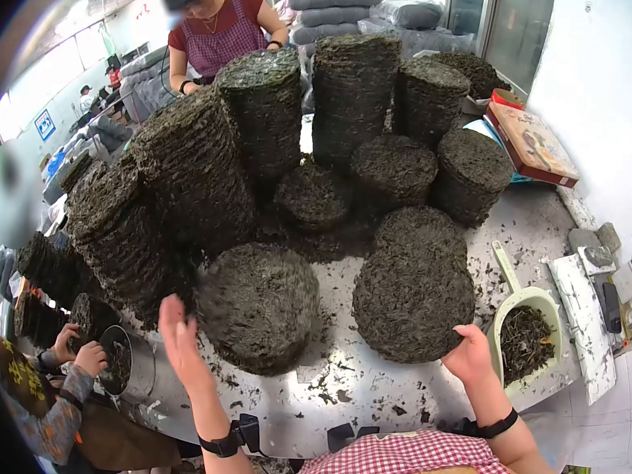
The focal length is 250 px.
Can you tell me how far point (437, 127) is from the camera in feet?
1.881

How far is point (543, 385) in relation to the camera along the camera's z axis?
0.328 m

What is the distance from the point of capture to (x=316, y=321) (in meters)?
0.522

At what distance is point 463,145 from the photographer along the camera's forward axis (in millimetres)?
529

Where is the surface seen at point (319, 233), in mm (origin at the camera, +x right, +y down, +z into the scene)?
(9, -10, 631)

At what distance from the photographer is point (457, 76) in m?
0.485

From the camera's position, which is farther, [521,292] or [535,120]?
[535,120]

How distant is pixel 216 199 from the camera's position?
48.2 cm

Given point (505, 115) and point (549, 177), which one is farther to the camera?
point (505, 115)

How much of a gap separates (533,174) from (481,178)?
308mm

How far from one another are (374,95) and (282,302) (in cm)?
48.6

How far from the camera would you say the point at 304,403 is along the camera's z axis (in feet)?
1.394

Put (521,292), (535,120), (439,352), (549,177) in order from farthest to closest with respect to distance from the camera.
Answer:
(535,120), (549,177), (521,292), (439,352)

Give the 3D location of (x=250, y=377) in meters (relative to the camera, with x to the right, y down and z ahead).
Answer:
(-0.152, 0.296, 0.465)

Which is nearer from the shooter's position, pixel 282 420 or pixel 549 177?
pixel 282 420

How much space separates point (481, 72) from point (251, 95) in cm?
116.9

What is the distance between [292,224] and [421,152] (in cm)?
36.9

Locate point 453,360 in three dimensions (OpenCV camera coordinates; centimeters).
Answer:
(21.7, 20.3, 32.6)

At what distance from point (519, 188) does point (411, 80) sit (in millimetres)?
592

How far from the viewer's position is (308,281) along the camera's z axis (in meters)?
0.395

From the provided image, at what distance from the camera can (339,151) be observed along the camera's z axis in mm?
647

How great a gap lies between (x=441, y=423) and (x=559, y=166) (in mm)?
853

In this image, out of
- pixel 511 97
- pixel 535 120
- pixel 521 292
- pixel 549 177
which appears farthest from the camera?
pixel 511 97
